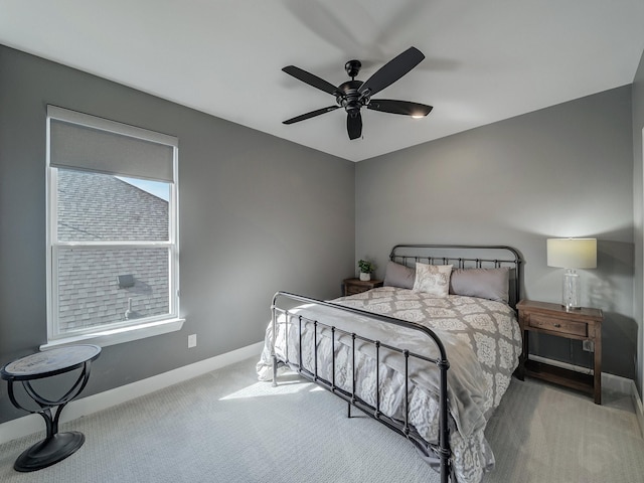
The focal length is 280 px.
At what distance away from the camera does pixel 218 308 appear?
302 centimetres

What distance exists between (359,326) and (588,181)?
8.84 ft

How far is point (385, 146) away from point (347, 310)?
2.92 metres

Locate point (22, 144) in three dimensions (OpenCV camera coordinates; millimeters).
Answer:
(-2116, -686, 1970)

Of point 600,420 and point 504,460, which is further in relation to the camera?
point 600,420

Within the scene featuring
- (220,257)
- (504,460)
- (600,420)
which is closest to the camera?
(504,460)

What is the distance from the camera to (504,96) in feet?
8.66

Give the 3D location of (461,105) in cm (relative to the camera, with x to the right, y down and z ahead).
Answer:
(140, -137, 281)

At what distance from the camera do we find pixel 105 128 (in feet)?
7.50

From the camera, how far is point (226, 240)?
10.2 ft

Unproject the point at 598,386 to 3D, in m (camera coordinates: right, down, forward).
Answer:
(2.25, 1.18, 2.27)

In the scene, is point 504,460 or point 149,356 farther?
point 149,356

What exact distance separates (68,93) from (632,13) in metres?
3.86

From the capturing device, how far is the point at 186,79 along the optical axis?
2.36m

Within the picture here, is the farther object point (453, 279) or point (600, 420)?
point (453, 279)

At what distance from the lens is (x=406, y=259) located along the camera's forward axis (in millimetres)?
4117

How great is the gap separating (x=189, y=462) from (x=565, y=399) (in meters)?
2.96

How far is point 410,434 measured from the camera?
1.55m

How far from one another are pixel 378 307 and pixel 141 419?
215cm

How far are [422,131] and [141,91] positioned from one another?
9.94ft

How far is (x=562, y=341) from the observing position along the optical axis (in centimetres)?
279

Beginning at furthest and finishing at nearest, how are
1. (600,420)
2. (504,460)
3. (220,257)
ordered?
(220,257), (600,420), (504,460)

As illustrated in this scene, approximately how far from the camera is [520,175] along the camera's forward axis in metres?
3.10
